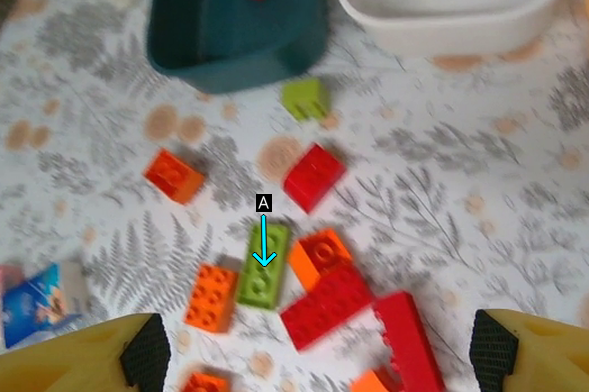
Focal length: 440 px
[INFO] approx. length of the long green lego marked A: 6.5 cm
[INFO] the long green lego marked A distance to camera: 34.1 cm
